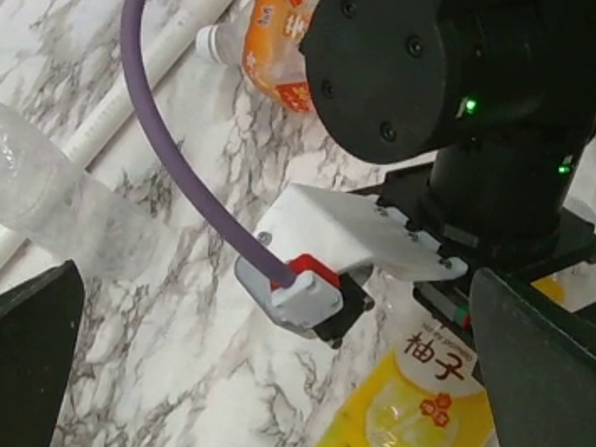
Q: What depth does the camera see point (487,422) at?
A: 34 centimeters
Q: Relative to the camera, is point (576,338) nearer than point (177,110)? Yes or no?
A: yes
Q: is point (286,49) further away than 30 centimeters from cam
Yes or no?
A: yes
Q: How long would a straight line from point (286,49) to point (467,29) be?
A: 29 centimeters
